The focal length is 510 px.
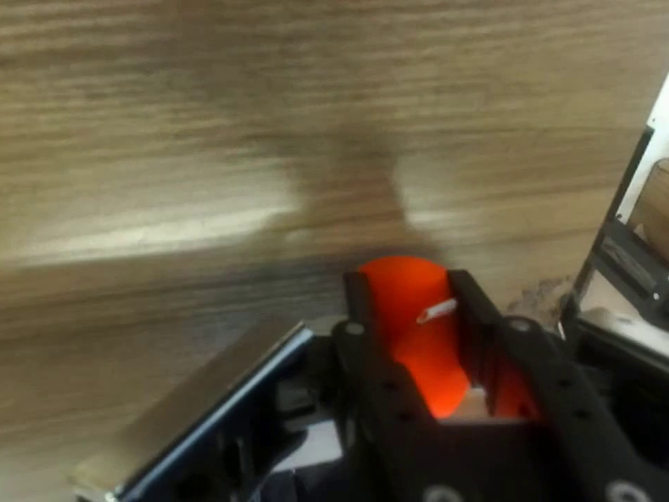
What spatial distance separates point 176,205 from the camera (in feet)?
0.542

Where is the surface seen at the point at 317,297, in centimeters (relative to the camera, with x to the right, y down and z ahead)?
(-0.7, 1.8, 20.2)

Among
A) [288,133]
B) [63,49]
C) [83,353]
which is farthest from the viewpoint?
[83,353]

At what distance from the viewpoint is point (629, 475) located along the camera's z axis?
2.84 inches

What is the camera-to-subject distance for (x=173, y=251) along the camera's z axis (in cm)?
17.5

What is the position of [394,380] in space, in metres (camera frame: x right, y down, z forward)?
(0.011, 0.025, 0.099)

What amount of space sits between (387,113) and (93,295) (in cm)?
11.9

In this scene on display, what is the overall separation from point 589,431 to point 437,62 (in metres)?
0.114

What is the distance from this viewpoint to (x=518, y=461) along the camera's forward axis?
86 mm

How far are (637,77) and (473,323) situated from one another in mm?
112

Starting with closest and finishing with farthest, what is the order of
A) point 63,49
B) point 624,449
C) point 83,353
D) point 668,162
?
point 624,449 → point 63,49 → point 83,353 → point 668,162

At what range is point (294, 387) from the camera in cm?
10.9

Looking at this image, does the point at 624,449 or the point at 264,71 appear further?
the point at 264,71

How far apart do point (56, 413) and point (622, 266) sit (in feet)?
5.019

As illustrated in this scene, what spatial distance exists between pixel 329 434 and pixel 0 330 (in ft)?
0.430

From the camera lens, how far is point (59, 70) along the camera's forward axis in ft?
0.432

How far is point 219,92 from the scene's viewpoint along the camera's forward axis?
14.5cm

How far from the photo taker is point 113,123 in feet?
0.475

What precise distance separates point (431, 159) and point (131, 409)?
0.535 ft

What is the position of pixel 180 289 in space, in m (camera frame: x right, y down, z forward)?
(-0.057, 0.014, 0.187)

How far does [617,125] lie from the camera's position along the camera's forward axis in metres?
0.184

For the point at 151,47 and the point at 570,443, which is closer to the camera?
the point at 570,443

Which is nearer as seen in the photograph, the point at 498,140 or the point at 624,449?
the point at 624,449
